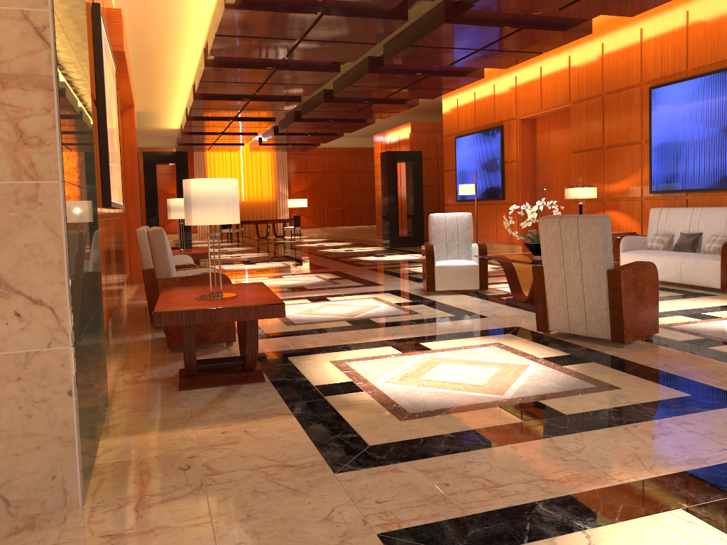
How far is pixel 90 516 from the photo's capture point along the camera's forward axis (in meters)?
2.24

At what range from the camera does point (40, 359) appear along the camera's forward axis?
7.38 feet

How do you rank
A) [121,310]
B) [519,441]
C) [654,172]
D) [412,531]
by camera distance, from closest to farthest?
[412,531] → [519,441] → [121,310] → [654,172]

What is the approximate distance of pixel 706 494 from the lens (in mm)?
2257

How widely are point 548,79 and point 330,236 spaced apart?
14.1m

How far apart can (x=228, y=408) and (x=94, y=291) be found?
37.0 inches

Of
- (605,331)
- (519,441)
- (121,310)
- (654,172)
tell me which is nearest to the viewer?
(519,441)

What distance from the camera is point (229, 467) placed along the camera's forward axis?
263 cm

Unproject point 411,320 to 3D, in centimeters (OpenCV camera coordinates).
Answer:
(45, 68, 588)

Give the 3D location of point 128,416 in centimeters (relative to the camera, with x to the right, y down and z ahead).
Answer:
(-125, 90, 334)

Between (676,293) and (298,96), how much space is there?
850 centimetres

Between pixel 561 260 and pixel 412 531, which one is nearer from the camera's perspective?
pixel 412 531

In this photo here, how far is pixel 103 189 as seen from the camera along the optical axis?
4553mm

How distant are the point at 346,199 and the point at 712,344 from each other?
77.9 feet

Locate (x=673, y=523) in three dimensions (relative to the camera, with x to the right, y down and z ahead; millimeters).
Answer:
(1017, 906, 2064)

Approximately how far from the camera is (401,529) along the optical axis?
2.08m

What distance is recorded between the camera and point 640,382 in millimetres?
3667

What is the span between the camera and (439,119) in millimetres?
22901

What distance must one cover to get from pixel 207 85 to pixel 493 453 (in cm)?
966

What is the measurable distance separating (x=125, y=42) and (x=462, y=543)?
21.1 ft

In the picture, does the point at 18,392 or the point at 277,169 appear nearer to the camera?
the point at 18,392

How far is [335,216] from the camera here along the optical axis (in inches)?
1093
